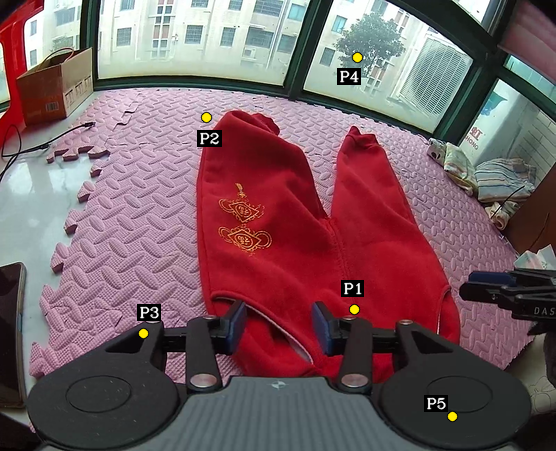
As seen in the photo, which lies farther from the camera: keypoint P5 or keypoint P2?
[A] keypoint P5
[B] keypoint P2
[B] keypoint P2
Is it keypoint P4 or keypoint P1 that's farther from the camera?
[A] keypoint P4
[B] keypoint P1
[A] keypoint P4
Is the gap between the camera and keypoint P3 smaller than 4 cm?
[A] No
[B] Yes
[A] No
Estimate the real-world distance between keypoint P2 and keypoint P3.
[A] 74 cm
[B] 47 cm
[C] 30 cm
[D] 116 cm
[B] 47 cm
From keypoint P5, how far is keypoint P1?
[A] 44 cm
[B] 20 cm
[B] 20 cm
